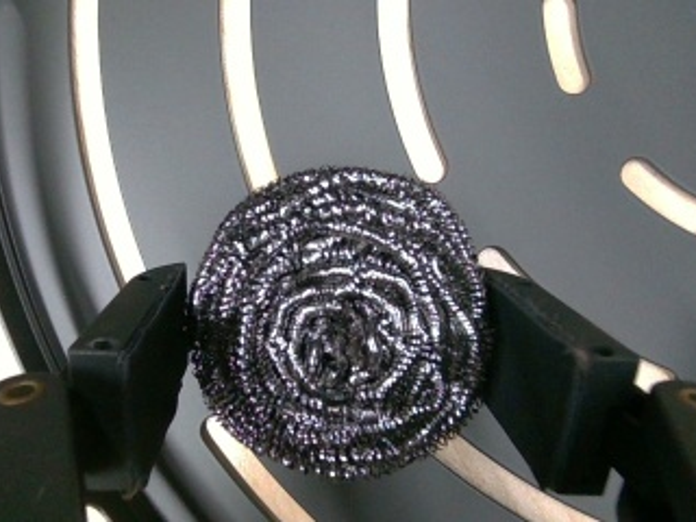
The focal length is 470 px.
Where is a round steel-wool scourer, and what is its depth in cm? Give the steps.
Position in the image: (340, 353)
Edge pixels: (340, 168), (340, 477)
Size in pixels = 477 − 168 = 309 px
Actual size ≈ 4.8 cm
Distance = focal length × actual size / size in pixels = 470 × 4.8 / 309 = 7.3 cm
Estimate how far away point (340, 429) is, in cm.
7.1
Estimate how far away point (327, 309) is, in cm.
7.0
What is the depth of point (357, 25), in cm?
12.0
